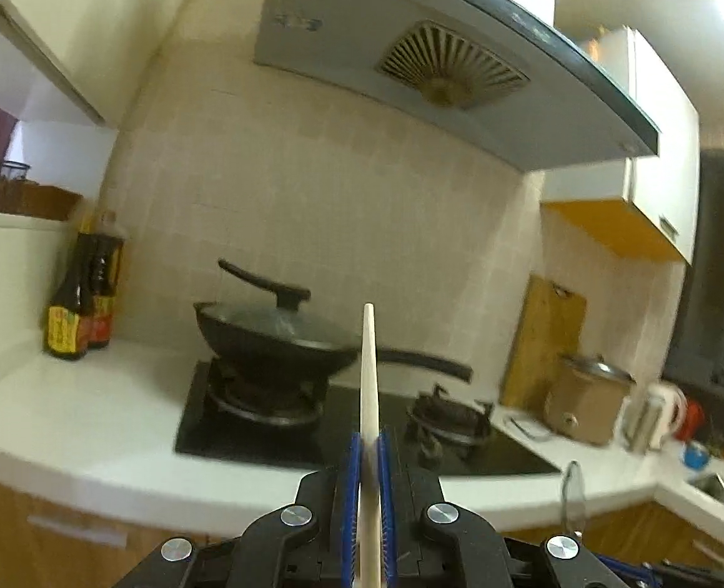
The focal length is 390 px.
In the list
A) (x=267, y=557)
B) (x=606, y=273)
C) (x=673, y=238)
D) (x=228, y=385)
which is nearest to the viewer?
(x=267, y=557)

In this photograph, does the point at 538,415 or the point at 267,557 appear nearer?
the point at 267,557

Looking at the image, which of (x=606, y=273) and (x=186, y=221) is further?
(x=606, y=273)

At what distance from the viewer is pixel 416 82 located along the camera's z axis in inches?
33.72

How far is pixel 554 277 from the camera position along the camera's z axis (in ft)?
4.08

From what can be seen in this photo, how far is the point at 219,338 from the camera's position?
1.883 feet

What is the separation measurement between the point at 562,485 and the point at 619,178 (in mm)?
835

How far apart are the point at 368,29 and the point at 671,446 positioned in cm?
168.3

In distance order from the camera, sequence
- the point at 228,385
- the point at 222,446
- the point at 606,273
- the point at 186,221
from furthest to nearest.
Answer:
the point at 606,273 → the point at 186,221 → the point at 228,385 → the point at 222,446

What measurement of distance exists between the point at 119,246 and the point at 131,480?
567 millimetres

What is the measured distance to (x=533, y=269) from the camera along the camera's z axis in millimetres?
1206

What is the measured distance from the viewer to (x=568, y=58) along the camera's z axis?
581 millimetres

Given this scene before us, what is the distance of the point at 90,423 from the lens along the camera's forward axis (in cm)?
40.9

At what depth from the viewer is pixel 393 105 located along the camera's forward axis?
0.99m

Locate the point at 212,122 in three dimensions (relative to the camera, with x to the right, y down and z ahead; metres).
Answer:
(-0.375, -0.446, 0.853)

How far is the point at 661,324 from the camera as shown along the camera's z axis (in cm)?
122.4

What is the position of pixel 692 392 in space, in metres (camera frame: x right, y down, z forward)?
(1.393, 0.353, 1.129)

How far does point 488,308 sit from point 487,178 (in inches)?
16.08

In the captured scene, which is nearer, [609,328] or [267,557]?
[267,557]

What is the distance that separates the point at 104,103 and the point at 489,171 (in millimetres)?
1068

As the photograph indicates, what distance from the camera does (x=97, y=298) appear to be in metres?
0.66

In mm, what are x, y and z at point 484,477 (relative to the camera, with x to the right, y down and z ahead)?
(215, 315, 589)

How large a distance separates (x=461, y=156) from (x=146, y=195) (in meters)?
0.87
